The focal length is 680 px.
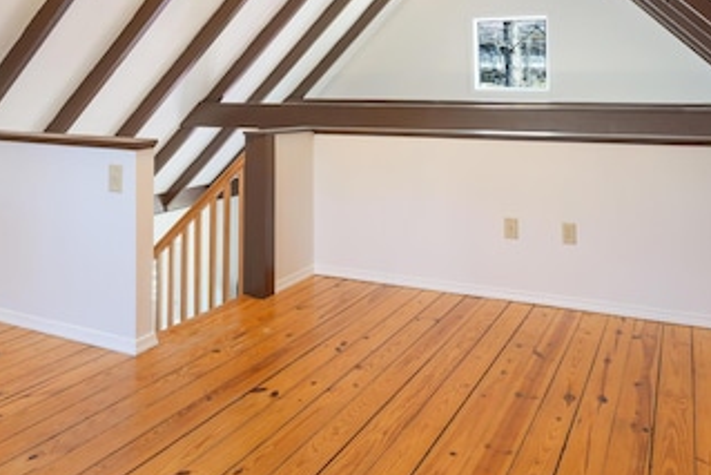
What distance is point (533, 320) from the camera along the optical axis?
3.80 meters

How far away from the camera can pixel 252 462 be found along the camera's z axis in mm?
2287

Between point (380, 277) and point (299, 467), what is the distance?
2225 mm

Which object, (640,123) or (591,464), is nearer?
(591,464)

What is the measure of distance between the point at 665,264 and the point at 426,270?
132 cm

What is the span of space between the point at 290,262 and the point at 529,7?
12.1 feet

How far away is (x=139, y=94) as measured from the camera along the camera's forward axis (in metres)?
5.17

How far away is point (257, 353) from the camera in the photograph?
126 inches

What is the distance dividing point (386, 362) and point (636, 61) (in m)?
4.32

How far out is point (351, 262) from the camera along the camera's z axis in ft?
14.7

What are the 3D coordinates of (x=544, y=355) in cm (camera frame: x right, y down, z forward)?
(87, 53, 331)

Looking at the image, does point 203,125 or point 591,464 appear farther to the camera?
point 203,125

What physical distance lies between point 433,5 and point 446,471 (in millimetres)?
5406

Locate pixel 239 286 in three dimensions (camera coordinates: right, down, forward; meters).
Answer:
(-0.70, 0.28, 4.11)

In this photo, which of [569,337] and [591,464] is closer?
[591,464]

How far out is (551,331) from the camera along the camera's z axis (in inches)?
143

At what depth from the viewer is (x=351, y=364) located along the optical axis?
123 inches

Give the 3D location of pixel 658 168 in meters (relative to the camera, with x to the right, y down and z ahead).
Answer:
(1.61, -0.38, 3.73)

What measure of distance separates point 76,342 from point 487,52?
4.87 m

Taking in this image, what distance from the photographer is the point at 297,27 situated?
5.99m

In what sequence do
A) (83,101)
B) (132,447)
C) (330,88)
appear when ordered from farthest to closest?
(330,88) > (83,101) > (132,447)

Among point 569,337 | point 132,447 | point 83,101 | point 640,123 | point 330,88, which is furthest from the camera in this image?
point 330,88

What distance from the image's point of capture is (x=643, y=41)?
6.03 meters
